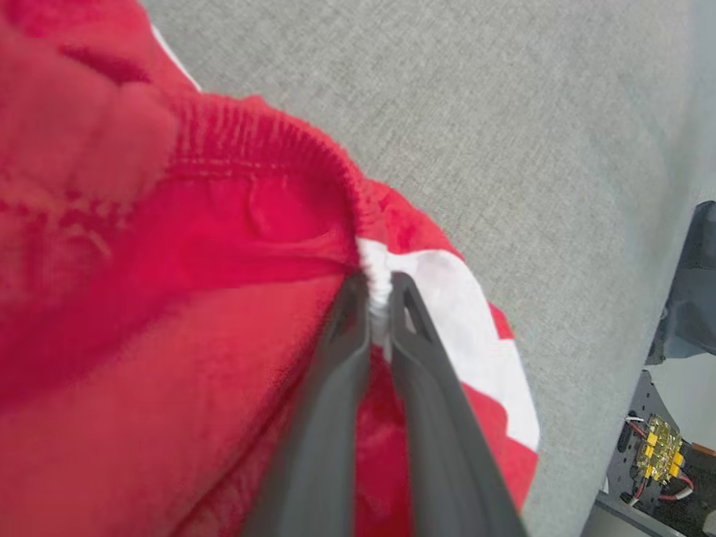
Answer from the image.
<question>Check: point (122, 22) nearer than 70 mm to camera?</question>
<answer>No.</answer>
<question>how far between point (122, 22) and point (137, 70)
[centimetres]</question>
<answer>1.4 cm.</answer>
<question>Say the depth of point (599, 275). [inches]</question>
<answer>7.0 in.</answer>
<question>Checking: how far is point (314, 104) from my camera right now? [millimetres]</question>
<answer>125 mm.</answer>
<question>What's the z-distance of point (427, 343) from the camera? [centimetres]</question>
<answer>7.9 cm.</answer>
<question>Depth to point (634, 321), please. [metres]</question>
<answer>0.192 m.</answer>
